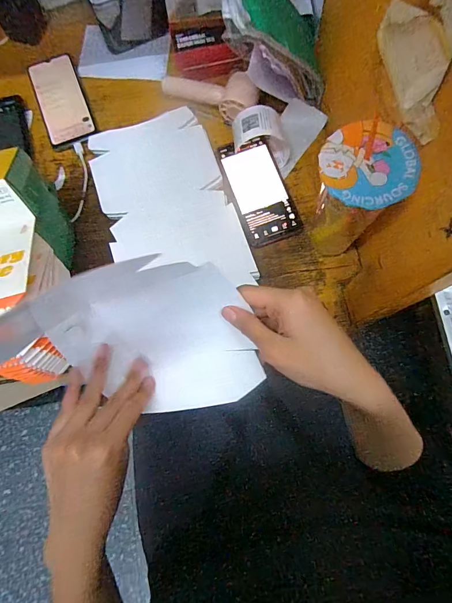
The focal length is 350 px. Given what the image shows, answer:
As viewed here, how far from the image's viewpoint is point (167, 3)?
53.2 cm

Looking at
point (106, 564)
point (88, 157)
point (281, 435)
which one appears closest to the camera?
point (106, 564)

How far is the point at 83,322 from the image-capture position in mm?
317

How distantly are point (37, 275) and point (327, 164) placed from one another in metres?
0.327

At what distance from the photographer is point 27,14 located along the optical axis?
1.828 ft

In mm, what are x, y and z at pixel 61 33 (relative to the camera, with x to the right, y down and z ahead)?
(-270, -440, 581)

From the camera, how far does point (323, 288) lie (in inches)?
19.16

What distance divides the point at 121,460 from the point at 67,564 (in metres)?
0.090

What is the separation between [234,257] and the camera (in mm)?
487

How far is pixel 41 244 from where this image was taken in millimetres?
415

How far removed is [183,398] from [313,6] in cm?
56.6

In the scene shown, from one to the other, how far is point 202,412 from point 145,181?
339 mm

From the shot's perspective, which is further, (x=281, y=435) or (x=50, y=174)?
(x=50, y=174)

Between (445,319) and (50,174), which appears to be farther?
(50,174)

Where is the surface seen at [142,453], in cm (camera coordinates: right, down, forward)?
(-8.9, 16.1, 37.4)

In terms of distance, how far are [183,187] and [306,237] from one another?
193mm

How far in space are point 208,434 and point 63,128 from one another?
19.73 inches

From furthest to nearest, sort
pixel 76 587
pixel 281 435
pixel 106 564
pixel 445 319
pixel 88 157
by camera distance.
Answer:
pixel 88 157 → pixel 445 319 → pixel 281 435 → pixel 106 564 → pixel 76 587

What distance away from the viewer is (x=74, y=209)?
20.71 inches

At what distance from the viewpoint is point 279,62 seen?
1.475 feet

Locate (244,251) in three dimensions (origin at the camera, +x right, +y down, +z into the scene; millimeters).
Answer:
(26, -70, 490)

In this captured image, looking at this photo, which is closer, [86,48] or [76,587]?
[76,587]

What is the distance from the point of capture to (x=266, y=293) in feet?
0.930
